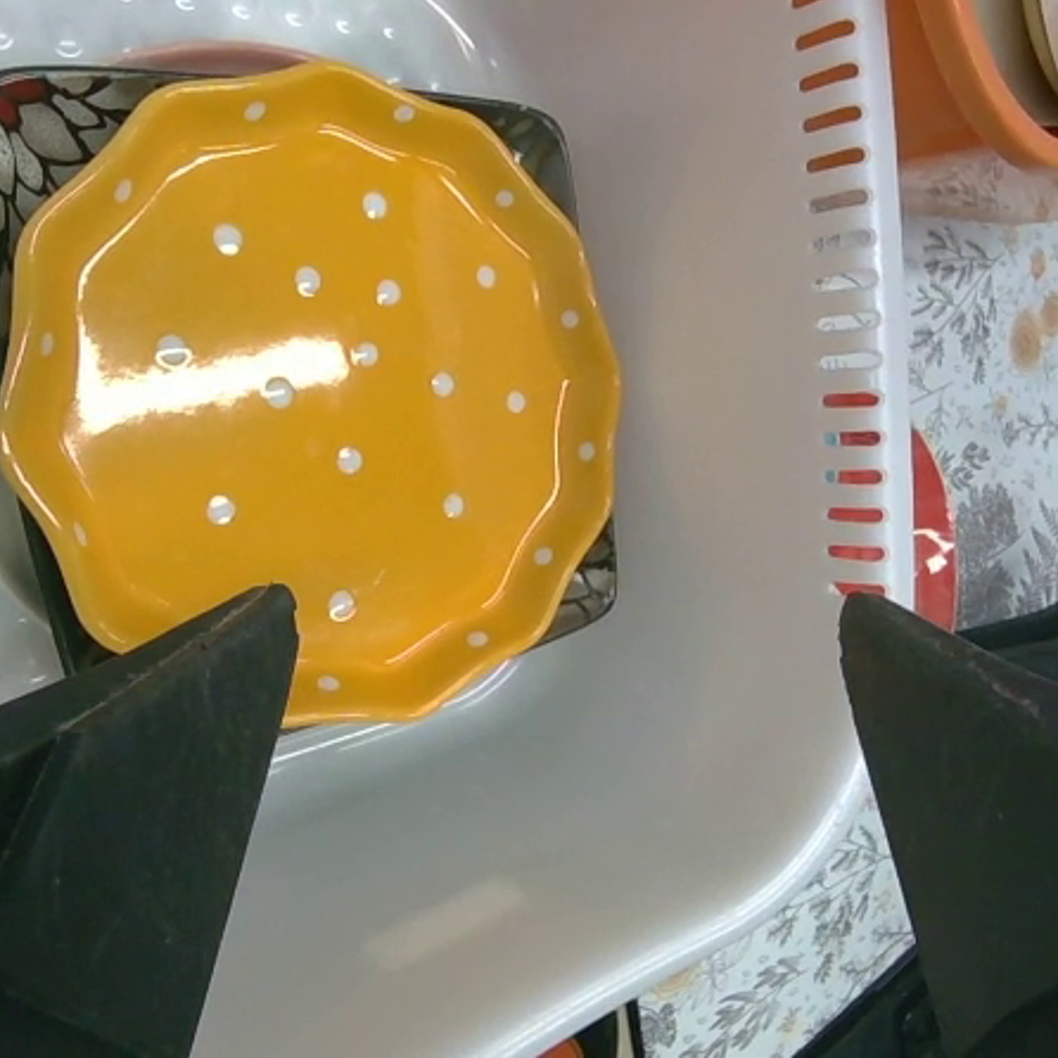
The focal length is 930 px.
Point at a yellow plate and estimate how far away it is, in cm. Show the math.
Pixel: (311, 359)
Edges: (16, 261), (603, 518)
Apparent size = √((603 - 16)² + (518 - 261)²) = 641 px
Physical size ≈ 19.4 cm
Distance from the camera = focal length × physical size / apparent size = 930 × 19.4 / 641 = 28.1 cm
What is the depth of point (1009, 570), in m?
0.616
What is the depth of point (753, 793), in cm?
28.8
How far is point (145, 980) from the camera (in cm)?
9.9
